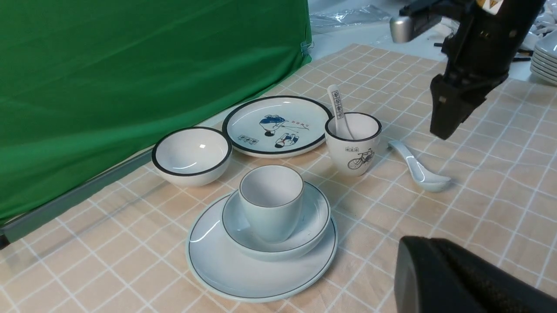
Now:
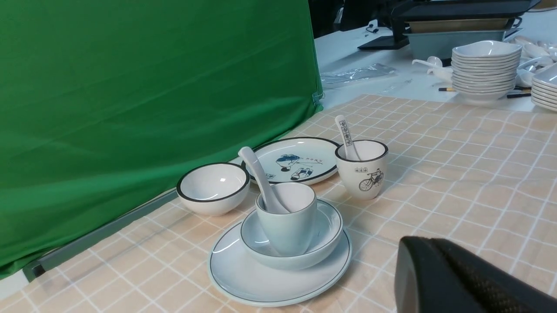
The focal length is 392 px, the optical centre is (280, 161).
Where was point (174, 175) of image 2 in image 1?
[148, 135]
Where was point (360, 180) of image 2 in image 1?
[350, 159]
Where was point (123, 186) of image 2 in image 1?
[92, 147]
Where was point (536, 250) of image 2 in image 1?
[522, 247]
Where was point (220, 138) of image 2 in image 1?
[199, 93]
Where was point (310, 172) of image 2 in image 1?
[295, 139]
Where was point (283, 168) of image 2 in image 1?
[266, 132]
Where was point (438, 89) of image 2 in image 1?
[434, 44]
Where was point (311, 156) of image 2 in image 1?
[297, 119]
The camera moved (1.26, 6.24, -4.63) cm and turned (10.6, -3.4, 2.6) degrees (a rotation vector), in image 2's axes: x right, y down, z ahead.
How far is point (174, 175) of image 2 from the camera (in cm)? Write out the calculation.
In image 1: (148, 135)
Lens distortion: small
With the camera's turn undone = (148, 135) rotated by (-10.6, 3.4, -2.6) degrees = (173, 213)
Disparity in y = 213 - 175 = 38 px
Pixels from centre = 213 - 161 = 52 px
Depth = (focal length * move down - pixels from centre * move ahead) / disparity = (392 * 6.24 - 52 * (-4.63)) / 38 = (2446.08 - (-240.76)) / 38 = 2686.84 / 38 = 70.7 cm
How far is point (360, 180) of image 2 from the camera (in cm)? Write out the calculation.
In image 1: (350, 159)
Lens distortion: small
With the camera's turn undone = (350, 159) rotated by (-10.6, 3.4, -2.6) degrees = (377, 229)
Disparity in y = 229 - 180 = 49 px
Pixels from centre = 229 - 161 = 68 px
Depth = (focal length * move down - pixels from centre * move ahead) / disparity = (392 * 6.24 - 68 * (-4.63)) / 49 = (2446.08 - (-314.84)) / 49 = 2760.92 / 49 = 56.3 cm
